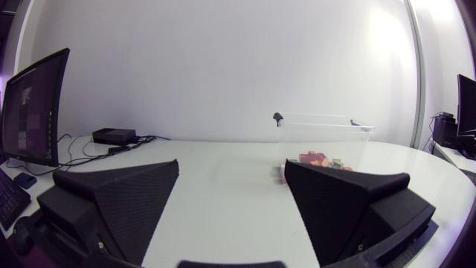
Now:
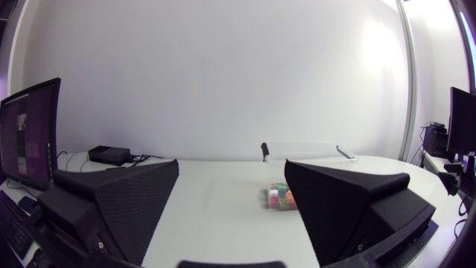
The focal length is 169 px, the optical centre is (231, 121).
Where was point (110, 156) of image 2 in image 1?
[114, 136]
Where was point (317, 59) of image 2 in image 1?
[326, 41]
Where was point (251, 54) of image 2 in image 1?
[261, 33]
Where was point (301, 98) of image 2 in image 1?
[311, 78]
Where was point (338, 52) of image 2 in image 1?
[346, 35]
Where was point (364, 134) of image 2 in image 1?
[374, 119]
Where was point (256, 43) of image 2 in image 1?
[266, 23]
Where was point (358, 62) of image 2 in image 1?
[366, 46]
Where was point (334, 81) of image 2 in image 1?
[343, 63]
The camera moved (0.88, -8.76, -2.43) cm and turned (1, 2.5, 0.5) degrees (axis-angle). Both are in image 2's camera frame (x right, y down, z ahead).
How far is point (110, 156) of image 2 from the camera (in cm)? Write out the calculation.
Match in image 1: (114, 136)
Lens distortion: too large to triangulate
Depth by eye: about 67.3 cm
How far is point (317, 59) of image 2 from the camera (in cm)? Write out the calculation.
Match in image 1: (326, 41)
Lens distortion: too large to triangulate
Depth by eye: about 75.5 cm
